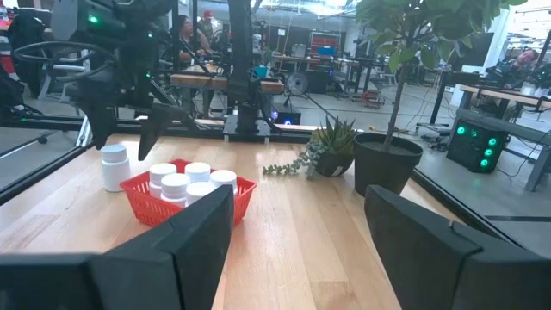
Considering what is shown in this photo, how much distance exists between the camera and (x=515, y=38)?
10.924 feet

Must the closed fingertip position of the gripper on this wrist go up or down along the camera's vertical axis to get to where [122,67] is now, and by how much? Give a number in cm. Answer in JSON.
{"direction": "up", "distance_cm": 14.5}

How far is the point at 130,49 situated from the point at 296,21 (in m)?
4.157

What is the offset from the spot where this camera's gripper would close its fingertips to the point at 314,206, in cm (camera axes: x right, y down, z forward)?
(5.4, 6.5, 35.3)

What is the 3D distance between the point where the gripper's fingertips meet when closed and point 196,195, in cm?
24.4

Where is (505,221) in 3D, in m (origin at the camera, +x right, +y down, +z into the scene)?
(1.749, 0.501, 2.090)

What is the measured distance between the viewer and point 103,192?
0.444 meters

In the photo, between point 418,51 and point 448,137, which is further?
point 448,137

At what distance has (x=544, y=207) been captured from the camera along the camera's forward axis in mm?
2363

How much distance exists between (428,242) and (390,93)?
5012mm

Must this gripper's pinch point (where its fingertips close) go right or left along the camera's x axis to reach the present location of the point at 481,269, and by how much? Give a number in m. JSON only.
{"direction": "right", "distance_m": 0.029}

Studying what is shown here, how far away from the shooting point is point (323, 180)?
55.4cm

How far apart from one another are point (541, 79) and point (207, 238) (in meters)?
3.826

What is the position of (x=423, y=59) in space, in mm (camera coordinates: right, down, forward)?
(218, -142, 408)

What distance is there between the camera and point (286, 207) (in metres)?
0.449

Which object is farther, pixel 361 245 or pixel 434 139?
pixel 434 139

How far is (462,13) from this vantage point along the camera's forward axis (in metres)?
0.337

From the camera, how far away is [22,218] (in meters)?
0.369

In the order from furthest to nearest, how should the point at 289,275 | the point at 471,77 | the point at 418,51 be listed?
the point at 471,77 > the point at 418,51 > the point at 289,275

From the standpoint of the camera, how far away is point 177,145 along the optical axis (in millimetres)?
661

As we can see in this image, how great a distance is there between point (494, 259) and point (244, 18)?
2.132ft

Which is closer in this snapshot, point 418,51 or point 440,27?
point 440,27

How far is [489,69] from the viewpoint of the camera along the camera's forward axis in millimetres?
3174

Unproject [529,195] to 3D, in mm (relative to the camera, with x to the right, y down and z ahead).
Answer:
(2348, 364, 2550)

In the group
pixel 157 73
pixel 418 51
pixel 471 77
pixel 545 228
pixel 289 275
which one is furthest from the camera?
pixel 471 77

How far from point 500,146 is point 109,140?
3513 mm

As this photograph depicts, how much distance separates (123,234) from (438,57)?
490 mm
